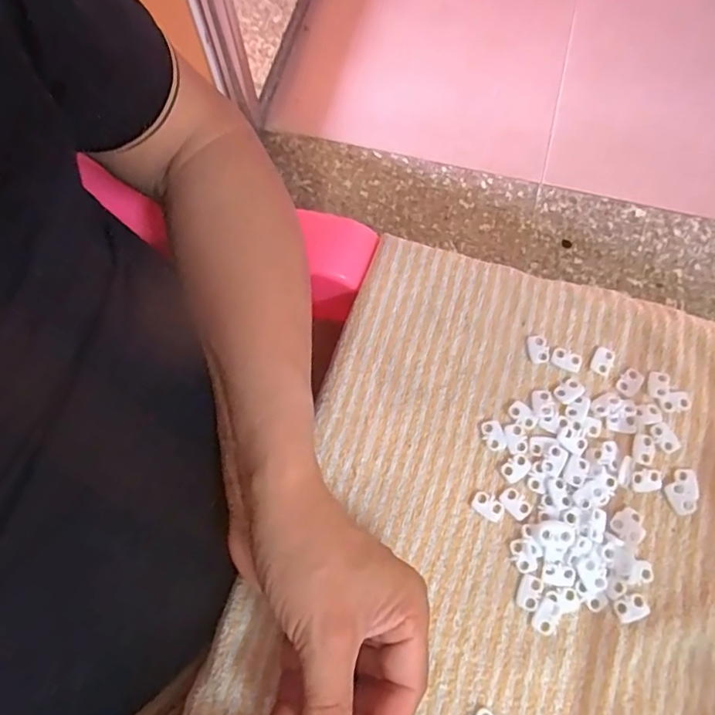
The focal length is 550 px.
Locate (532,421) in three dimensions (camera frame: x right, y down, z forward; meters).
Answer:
(0.107, 0.039, 0.340)

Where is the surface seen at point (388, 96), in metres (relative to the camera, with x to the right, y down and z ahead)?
(0.076, -0.639, 1.353)

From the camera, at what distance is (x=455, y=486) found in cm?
33.1

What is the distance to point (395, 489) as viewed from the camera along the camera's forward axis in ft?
1.089

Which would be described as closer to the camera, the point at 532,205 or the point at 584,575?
the point at 584,575

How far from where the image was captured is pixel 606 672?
30.0cm

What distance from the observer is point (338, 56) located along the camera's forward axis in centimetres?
138.6

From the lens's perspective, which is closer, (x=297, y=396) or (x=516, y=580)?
(x=297, y=396)

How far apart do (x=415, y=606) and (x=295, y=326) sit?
15.5cm

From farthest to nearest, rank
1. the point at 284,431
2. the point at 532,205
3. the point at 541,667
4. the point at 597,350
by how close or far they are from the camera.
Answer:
the point at 532,205, the point at 597,350, the point at 541,667, the point at 284,431

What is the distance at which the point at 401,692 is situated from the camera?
258 millimetres

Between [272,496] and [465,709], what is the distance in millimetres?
162

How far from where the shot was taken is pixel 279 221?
0.323m

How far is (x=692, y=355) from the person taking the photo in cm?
35.7

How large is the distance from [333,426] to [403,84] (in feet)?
3.925

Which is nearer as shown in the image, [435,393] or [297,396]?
[297,396]

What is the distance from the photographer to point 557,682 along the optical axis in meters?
0.299

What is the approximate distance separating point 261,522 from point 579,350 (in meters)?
0.227

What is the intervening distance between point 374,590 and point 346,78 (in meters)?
1.407

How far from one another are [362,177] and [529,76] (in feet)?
1.204

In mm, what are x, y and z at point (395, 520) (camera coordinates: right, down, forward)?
(22, 96, 326)

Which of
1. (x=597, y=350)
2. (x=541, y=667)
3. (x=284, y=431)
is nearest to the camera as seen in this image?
(x=284, y=431)

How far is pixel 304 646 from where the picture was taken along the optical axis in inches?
9.39
